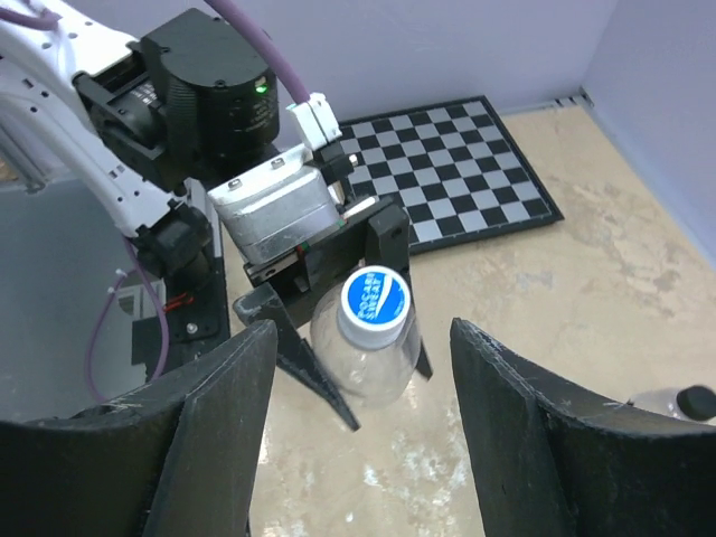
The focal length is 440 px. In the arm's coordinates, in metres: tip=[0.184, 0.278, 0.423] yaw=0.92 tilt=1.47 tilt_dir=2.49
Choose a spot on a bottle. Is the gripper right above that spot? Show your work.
Bottle: pixel (364, 324)
Where the gripper would land: (371, 497)
Error right in the picture ≈ 0.000 m
Error up in the picture ≈ 0.016 m
Picture right, in the arm's axes = (cos(yaw), sin(yaw)) = (cos(0.92), sin(0.92)) = (0.606, 0.796)
Picture up, in the arm's axes = (-sin(yaw), cos(yaw)) = (-0.796, 0.606)
Move = error right × picture right + error up × picture up = 0.000 × (0.606, 0.796) + 0.016 × (-0.796, 0.606) = (-0.013, 0.010) m
Goal = tip + move = (0.184, 0.278) + (-0.013, 0.010) = (0.171, 0.288) m
Length of the move = √((-0.013)² + 0.010²) = 0.016 m
Lined up (within 0.02 m)? 0.016 < 0.02, so yes
